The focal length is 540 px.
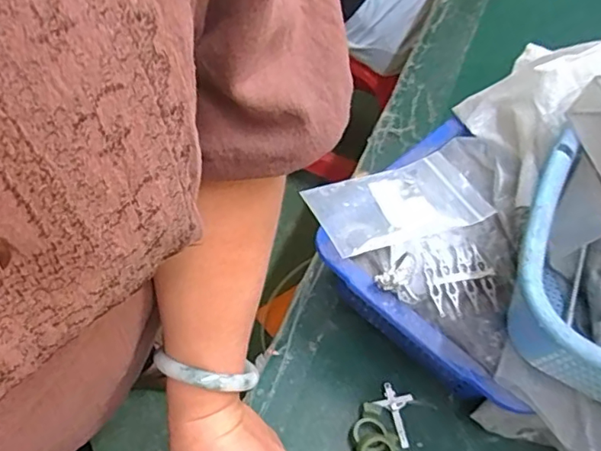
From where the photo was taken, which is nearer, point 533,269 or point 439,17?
point 533,269

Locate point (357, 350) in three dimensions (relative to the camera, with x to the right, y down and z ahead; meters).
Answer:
(0.045, 0.106, 0.457)

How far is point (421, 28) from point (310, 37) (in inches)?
21.96

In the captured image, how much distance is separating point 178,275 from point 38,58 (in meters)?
0.19

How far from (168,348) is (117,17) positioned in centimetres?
22.8

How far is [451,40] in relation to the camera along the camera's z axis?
733mm

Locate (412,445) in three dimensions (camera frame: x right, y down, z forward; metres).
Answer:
(0.082, 0.167, 0.415)

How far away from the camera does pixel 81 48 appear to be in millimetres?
121

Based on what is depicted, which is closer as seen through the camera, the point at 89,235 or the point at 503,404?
the point at 89,235

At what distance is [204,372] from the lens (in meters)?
0.31

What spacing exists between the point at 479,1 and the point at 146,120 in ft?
2.52

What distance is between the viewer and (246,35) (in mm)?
200

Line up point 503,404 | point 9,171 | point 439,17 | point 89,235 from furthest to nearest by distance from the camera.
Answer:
1. point 439,17
2. point 503,404
3. point 89,235
4. point 9,171

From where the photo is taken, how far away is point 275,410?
413mm

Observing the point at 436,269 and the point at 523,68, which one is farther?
the point at 523,68

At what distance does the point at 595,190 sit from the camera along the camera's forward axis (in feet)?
1.25

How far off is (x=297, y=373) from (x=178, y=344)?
0.15 meters

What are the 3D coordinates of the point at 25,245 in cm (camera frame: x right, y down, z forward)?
(-7.1, 0.5, 12.8)

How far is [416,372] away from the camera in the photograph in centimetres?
45.3

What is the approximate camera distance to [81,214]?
135 millimetres

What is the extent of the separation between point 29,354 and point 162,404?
1020mm

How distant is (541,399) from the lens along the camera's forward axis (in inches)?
13.96

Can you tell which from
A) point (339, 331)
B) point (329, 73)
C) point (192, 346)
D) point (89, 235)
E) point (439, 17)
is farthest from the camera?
point (439, 17)
